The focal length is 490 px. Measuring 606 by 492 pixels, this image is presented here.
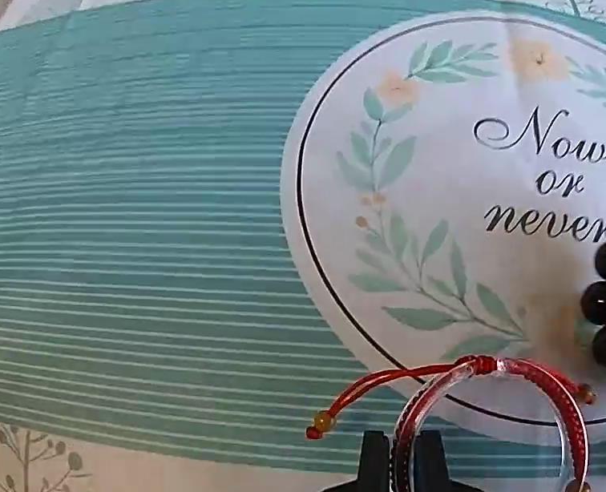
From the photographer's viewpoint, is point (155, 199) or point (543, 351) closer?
point (543, 351)

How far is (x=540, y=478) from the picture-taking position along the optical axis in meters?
0.13

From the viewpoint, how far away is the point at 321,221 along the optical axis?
0.584 ft

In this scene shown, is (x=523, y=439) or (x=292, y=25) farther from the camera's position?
(x=292, y=25)

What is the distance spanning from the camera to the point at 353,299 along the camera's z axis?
0.16 meters

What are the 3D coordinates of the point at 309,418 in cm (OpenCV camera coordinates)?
(0.1, 5.4, 14.9)

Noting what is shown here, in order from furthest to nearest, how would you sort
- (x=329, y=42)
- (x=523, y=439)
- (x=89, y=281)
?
1. (x=329, y=42)
2. (x=89, y=281)
3. (x=523, y=439)

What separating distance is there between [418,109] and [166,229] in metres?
0.11

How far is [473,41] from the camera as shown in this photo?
0.21 m

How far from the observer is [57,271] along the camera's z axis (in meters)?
0.18

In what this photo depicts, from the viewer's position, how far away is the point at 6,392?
0.17m

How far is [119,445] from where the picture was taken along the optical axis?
0.15 metres

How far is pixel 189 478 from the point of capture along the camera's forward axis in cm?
14.5

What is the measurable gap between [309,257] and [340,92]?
0.08 meters

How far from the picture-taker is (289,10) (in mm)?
232

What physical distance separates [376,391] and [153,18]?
0.23 m

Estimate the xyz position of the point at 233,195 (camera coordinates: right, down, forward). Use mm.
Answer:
(-27, -19, 187)

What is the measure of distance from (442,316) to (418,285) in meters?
0.01

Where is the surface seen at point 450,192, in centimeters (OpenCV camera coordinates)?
(5.4, -2.1, 17.8)

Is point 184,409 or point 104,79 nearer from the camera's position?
point 184,409

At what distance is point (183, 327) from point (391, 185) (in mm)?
91

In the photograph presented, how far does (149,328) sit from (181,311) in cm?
1.3

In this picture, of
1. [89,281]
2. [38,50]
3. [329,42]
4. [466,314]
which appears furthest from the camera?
[38,50]
